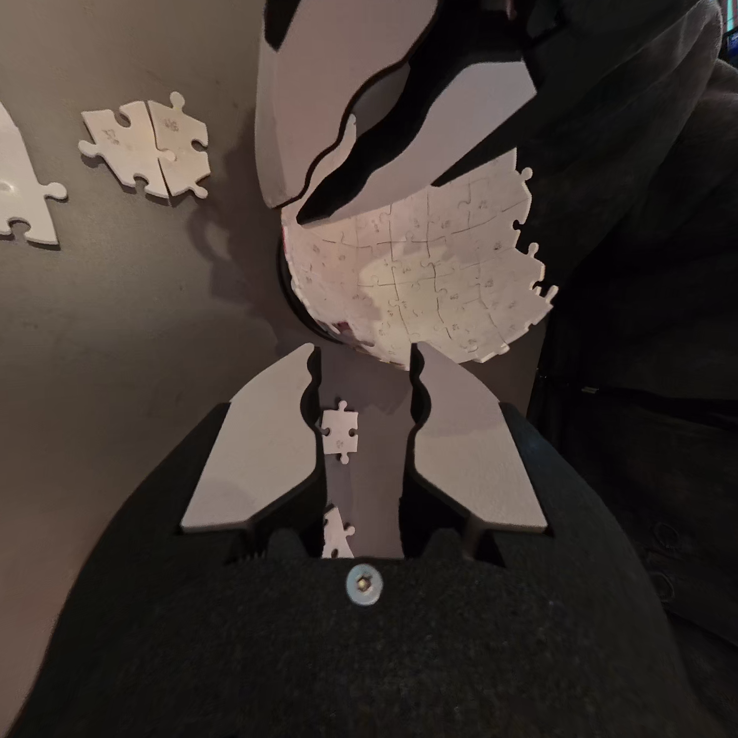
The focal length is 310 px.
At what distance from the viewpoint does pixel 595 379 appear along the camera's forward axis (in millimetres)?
334

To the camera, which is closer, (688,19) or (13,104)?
(13,104)

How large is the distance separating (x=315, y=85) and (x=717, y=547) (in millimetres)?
381

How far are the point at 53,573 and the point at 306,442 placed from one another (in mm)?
126

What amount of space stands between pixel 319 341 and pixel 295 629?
0.525ft

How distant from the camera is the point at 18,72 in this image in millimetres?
115

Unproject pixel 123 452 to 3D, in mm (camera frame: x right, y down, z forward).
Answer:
(-105, 36, 132)

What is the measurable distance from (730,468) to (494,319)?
23.7 cm

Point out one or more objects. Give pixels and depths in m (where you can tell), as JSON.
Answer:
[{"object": "dark ring stand", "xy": [284, 279]}, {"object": "grey counter", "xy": [120, 319], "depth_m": 0.132}]

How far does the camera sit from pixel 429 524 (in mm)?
72

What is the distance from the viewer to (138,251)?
0.137 meters

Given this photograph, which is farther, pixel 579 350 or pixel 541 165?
pixel 579 350

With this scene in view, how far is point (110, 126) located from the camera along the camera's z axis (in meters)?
0.129

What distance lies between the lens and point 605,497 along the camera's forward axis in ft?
1.028

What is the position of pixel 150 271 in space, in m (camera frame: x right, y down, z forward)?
(-0.098, -0.044, 0.139)

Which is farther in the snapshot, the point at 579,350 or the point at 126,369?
the point at 579,350

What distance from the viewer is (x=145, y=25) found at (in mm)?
140

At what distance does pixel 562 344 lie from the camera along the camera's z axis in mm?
384
